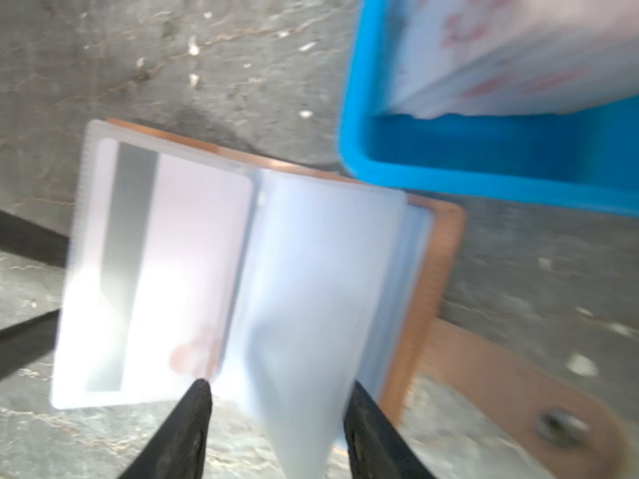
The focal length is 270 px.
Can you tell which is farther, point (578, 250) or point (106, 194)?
point (578, 250)

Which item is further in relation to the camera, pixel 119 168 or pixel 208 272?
pixel 208 272

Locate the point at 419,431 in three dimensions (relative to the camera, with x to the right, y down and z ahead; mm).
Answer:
(40, 74, 117)

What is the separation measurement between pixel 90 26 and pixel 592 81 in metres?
0.20

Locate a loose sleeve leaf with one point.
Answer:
[301,331]

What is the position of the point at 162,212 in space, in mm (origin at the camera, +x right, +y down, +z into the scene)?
(-56, -9, 89)

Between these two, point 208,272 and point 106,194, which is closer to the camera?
point 106,194

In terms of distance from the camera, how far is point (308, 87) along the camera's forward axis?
4.51 inches

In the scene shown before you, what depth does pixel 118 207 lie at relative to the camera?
0.266ft

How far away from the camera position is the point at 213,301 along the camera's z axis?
107mm

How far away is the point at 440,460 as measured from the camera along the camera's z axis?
118mm

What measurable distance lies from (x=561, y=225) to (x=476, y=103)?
0.05 metres

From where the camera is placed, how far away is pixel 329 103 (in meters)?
0.11

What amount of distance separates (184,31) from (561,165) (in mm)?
161

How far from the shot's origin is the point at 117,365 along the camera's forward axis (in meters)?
0.09

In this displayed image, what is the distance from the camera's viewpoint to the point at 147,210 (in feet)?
0.28

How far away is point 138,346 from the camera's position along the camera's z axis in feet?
0.30

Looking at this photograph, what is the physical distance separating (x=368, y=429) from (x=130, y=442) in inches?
5.37
